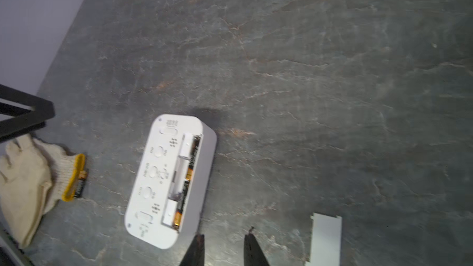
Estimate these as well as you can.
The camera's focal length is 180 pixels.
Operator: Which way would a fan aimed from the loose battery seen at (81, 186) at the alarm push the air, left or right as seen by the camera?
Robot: right
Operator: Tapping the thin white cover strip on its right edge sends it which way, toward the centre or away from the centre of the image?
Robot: toward the centre
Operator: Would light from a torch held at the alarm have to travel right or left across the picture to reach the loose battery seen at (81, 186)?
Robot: left
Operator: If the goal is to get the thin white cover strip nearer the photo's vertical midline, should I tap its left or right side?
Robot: right
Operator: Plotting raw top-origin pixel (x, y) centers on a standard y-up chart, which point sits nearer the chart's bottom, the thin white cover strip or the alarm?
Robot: the alarm
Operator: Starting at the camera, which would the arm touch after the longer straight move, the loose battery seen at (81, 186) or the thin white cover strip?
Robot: the loose battery
